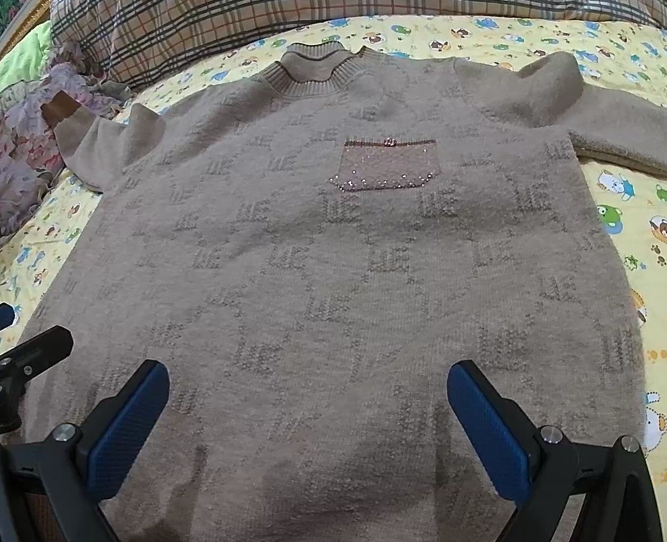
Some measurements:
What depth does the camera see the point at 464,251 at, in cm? Somewhere near 14.8 cm.
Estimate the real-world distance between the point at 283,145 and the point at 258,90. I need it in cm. Roughly 12.6 cm in a straight line.
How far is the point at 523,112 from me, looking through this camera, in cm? 20.1 cm.
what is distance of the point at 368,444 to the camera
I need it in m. It's 0.102 m away.
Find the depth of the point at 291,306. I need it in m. I'd estimate 0.152 m.
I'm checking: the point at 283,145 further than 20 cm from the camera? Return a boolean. True
